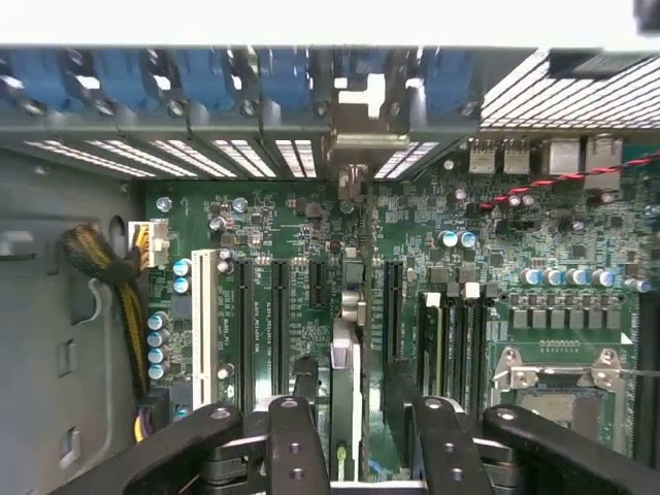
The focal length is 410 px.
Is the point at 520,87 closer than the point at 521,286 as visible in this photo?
Yes

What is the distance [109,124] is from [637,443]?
301mm

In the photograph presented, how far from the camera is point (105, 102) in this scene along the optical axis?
11.1cm

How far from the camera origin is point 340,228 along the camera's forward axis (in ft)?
0.734

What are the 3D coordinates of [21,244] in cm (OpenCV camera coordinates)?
(-10.9, -0.3, 14.2)

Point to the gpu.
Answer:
(348, 397)

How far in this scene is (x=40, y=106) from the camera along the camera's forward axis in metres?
0.112

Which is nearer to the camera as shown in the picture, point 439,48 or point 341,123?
point 439,48

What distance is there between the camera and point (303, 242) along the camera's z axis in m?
0.224

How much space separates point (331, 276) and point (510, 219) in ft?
0.341

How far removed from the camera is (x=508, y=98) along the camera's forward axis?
138 mm

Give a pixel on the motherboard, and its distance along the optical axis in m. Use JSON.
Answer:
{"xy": [495, 258], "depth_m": 0.224}

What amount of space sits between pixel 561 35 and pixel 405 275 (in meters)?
0.160

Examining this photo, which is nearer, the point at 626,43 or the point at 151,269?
the point at 626,43

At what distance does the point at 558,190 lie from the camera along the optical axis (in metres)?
0.221

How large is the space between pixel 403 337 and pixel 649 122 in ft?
0.489

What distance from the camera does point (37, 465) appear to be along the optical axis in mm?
151

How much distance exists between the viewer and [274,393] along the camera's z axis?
224 mm

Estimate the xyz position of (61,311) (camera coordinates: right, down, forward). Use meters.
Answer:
(-0.109, 0.024, 0.164)
